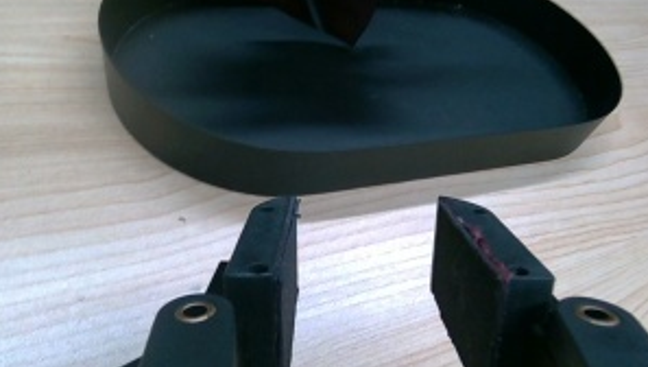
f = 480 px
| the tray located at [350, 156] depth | 20 cm |
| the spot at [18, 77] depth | 21 cm |
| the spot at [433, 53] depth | 31 cm |
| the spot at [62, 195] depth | 18 cm |
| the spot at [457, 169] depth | 24 cm |
